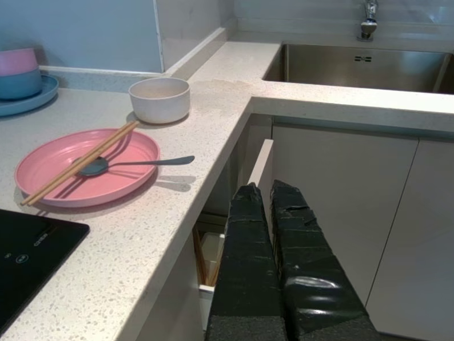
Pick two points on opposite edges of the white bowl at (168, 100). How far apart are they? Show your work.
Actual size ≈ 10.2 cm
Edges: (131, 100), (189, 100)
Apparent size = 189 − 131 = 58 px
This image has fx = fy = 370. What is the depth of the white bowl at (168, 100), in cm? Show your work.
Depth = focal length × actual size ÷ apparent size = 370 × 10.2 ÷ 58 = 65.1 cm
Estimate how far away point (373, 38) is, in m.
1.175
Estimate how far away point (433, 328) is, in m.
1.116
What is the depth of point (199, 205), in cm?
52.3
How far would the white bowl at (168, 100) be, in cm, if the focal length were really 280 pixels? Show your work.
Depth = focal length × actual size ÷ apparent size = 280 × 10.2 ÷ 58 = 49.2 cm
